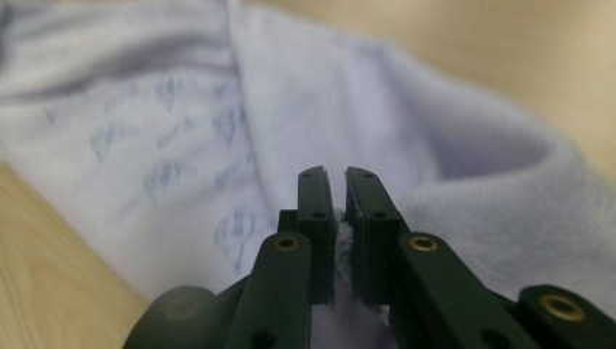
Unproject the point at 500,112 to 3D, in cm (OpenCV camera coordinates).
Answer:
(7.4, -2.4, 12.1)

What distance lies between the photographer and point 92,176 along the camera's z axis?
6.70 inches

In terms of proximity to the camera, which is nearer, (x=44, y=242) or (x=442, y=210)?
(x=442, y=210)

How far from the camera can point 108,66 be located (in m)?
0.218

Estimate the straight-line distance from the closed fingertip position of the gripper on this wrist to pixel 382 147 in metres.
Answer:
0.067

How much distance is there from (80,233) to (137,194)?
0.099ft

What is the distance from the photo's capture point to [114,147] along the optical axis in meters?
0.181

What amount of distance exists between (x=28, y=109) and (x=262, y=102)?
0.155 meters

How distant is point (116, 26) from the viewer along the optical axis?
23.5cm

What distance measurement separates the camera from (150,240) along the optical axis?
139mm

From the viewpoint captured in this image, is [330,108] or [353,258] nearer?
[353,258]

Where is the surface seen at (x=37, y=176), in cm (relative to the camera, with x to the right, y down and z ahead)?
(-14.9, 0.1, 17.3)

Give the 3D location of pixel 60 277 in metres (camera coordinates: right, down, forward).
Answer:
(-0.112, 0.047, 0.142)

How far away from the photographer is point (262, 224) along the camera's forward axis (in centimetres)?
14.3

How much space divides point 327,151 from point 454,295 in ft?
0.401

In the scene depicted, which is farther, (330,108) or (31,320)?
(330,108)

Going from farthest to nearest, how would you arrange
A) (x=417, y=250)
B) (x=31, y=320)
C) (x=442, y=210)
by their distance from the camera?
(x=31, y=320), (x=442, y=210), (x=417, y=250)

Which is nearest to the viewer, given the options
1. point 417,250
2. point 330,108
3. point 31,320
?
point 417,250

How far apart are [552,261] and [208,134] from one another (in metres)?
0.166

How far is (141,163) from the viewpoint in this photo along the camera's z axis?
0.173 metres

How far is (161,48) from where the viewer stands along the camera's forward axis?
22.0cm

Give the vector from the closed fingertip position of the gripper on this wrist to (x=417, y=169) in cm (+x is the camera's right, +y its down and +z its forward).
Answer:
(4.7, -0.9, 4.6)

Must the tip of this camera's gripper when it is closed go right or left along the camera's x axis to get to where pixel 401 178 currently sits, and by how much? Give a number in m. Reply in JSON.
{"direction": "right", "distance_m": 0.038}

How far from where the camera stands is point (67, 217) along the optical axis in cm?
15.7

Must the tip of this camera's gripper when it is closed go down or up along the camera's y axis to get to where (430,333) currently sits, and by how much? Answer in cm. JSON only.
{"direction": "down", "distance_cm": 2.0}

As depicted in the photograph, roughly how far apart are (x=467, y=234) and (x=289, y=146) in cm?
10.2

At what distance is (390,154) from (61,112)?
0.675 feet
